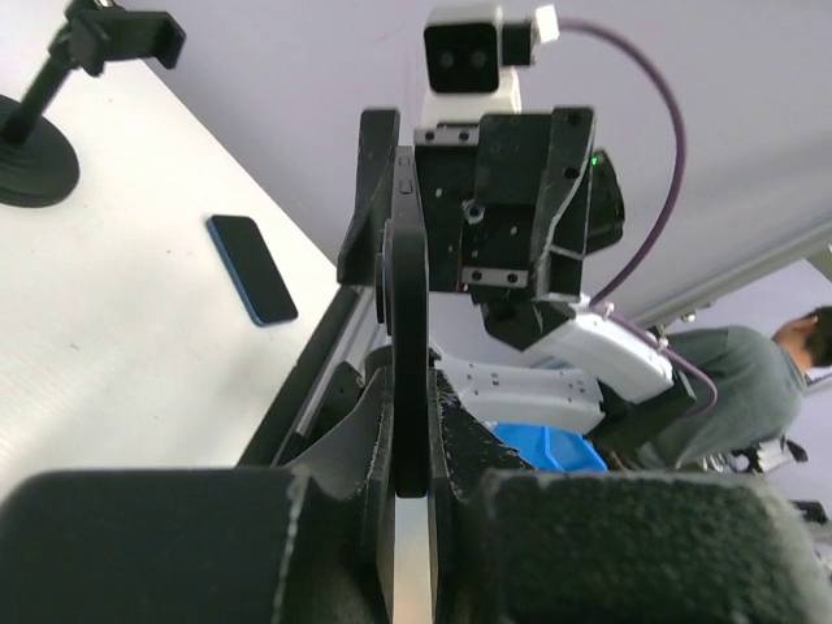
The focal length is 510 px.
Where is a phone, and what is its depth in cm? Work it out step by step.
Position in the image: (238, 239)
Opposite edges: (227, 216), (278, 323)
Span in the image = √((278 − 227)² + (323 − 216)²) = 119 px
True span ≈ 14.5 cm
Distance = focal length × true span / span in the image = 510 × 14.5 / 119 = 62.1 cm
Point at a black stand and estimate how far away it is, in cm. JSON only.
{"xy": [39, 161], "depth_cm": 44.4}
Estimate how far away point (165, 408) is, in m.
0.440
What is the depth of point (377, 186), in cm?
25.5
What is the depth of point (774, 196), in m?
0.671
